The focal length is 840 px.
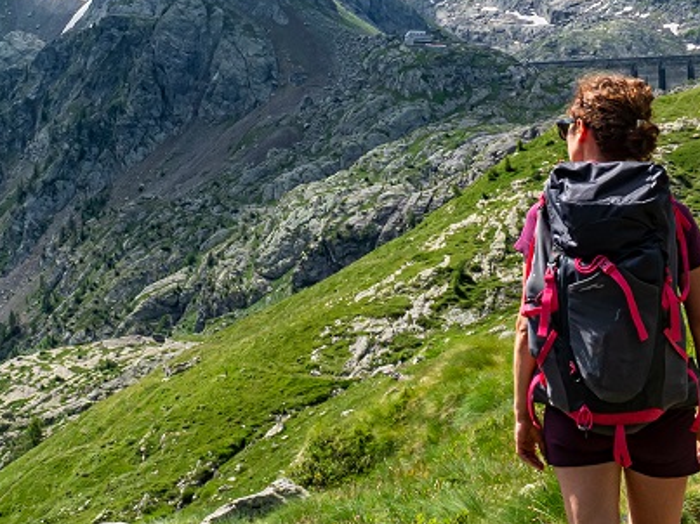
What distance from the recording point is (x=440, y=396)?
22.9m

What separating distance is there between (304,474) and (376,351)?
45146 mm

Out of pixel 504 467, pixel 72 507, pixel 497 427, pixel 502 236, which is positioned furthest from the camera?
pixel 502 236

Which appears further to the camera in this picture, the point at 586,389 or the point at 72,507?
the point at 72,507

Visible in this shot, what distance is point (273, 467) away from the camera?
4656cm

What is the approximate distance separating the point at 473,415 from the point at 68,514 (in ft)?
183

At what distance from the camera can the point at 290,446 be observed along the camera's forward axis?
4963cm

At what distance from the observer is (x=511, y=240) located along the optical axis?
251ft

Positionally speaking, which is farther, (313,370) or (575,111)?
(313,370)

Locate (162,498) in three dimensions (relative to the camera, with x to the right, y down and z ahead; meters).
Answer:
(-12.67, 15.56, 55.77)

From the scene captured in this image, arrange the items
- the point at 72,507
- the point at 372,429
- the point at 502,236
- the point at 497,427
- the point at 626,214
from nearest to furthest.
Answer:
the point at 626,214
the point at 497,427
the point at 372,429
the point at 72,507
the point at 502,236

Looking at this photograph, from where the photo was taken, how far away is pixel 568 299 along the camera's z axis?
6293mm

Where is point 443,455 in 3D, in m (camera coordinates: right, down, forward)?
(1.66, 3.71, 17.30)

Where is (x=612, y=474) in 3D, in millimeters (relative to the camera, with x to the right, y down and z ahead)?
(1799, 1495, 6588)

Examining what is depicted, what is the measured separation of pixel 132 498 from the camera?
60264mm

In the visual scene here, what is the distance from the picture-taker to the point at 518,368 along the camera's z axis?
661cm

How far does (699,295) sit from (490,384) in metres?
14.4

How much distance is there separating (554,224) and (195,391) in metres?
73.0

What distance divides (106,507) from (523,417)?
2421 inches

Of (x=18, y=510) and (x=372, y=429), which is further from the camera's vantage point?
(x=18, y=510)

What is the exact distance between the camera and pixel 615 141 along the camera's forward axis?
674 centimetres

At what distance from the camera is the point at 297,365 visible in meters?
71.3

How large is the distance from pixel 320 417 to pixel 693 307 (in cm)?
4439
